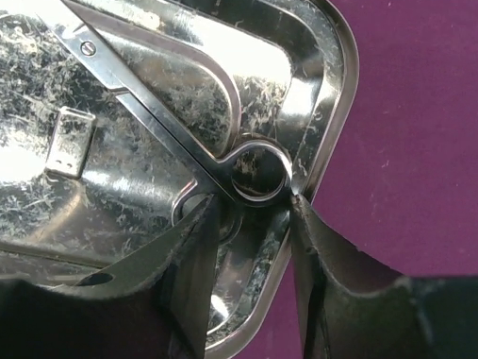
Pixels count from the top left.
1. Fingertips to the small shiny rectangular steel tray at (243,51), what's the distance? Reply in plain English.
Straight-line range from the fingertips to the small shiny rectangular steel tray: 59 mm.
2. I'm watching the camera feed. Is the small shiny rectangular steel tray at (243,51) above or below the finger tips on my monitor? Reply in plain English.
The small shiny rectangular steel tray at (243,51) appears above the finger tips in the picture.
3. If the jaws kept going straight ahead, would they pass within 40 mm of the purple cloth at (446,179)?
nope
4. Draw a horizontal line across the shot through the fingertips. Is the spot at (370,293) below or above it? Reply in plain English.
The spot at (370,293) appears below the fingertips in the shot.
